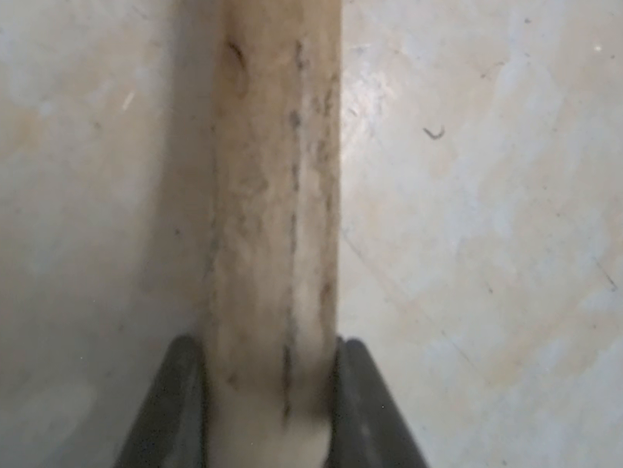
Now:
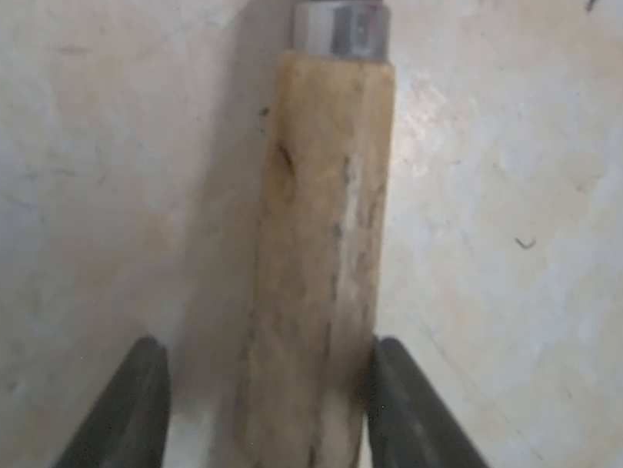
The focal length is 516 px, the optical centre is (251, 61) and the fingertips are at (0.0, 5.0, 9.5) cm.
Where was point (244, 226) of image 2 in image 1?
[129, 120]
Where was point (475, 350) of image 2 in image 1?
[392, 248]
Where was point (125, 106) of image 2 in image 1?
out of view
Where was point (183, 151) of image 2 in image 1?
[50, 35]
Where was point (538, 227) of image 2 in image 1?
[445, 116]
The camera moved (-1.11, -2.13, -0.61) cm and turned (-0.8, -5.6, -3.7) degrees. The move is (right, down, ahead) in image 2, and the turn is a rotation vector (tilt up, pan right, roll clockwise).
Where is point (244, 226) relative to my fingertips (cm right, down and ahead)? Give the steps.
Same point in image 1: (129, 120)
Lens distortion: small
With the camera's turn undone = (129, 120) rotated by (0.8, 5.6, 3.7) degrees = (178, 105)
Shift in y = 105 - 226 = -121 px
Pixels from centre = 105 - 61 = 44 px
Depth = (focal length * move down - pixels from centre * move ahead) / shift = (516 * (-2.13) - 44 * (-0.61)) / (-121) = (-1099.08 - (-26.84)) / (-121) = -1072.24 / (-121) = 8.9 cm
Right of the camera ~ -0.1 cm
Down from the camera ~ 2.6 cm
From the fingertips = (right, down, depth) - fingertips = (-0.1, 2.6, 8.9) - (0.0, 5.0, 9.5) = (-0.1, -2.4, -0.6) cm
Between the fingers? no
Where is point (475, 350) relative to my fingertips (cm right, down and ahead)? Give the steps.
Same point in image 1: (392, 248)
Lens distortion: small
With the camera's turn undone = (392, 248) rotated by (0.8, 5.6, 3.7) degrees = (434, 256)
Shift in y = 256 - 350 = -94 px
Pixels from centre = 256 - 61 = 195 px
Depth = (focal length * move down - pixels from centre * move ahead) / shift = (516 * (-2.13) - 195 * (-0.61)) / (-94) = (-1099.08 - (-118.95)) / (-94) = -980.13 / (-94) = 10.4 cm
Right of the camera ~ 4.5 cm
Down from the camera ~ 5.4 cm
From the fingertips = (right, down, depth) - fingertips = (4.5, 5.4, 10.4) - (0.0, 5.0, 9.5) = (4.5, 0.4, 0.9) cm
Between the fingers? maybe
